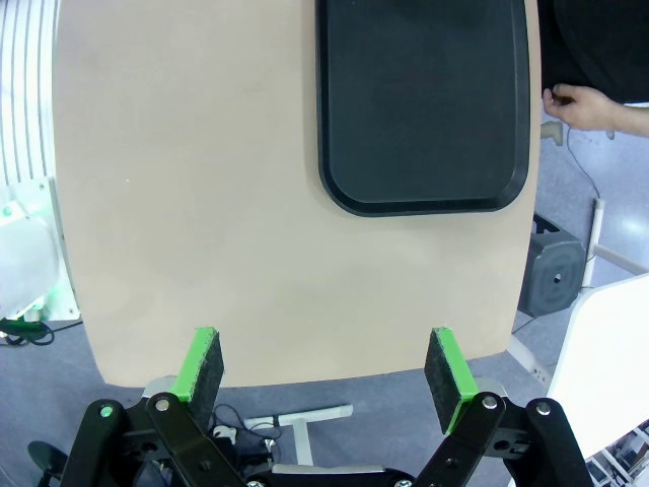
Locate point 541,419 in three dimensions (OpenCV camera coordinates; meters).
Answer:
(0.063, 0.048, 0.086)

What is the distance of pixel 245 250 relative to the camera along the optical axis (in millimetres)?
401

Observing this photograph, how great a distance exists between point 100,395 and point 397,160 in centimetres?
173.3

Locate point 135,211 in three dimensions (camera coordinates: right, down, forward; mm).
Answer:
(-211, -46, 367)

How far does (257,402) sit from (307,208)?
139.4 cm

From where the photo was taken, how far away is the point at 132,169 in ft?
1.15

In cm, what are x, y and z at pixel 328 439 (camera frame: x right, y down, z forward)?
(1.0, 94.9, 169.9)

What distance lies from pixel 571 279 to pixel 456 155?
1.02 meters

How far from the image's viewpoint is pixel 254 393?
60.30 inches

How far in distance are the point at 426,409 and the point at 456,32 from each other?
176.9cm

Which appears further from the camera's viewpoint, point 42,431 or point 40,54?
point 42,431

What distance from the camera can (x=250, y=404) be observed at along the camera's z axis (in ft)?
5.08

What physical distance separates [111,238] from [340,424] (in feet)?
5.23

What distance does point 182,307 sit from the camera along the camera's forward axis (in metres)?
0.41

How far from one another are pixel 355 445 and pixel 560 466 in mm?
1929

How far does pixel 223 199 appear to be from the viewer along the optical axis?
1.245 ft

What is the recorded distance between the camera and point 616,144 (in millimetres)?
1445

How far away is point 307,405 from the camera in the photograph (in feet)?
5.26

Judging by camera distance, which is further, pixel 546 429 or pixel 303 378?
pixel 303 378

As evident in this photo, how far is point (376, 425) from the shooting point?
1.71 metres

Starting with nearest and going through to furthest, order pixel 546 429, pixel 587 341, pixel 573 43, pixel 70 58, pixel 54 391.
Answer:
pixel 546 429 < pixel 70 58 < pixel 573 43 < pixel 587 341 < pixel 54 391

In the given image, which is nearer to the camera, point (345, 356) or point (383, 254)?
point (383, 254)

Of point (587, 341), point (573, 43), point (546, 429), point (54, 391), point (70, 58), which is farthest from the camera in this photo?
point (54, 391)
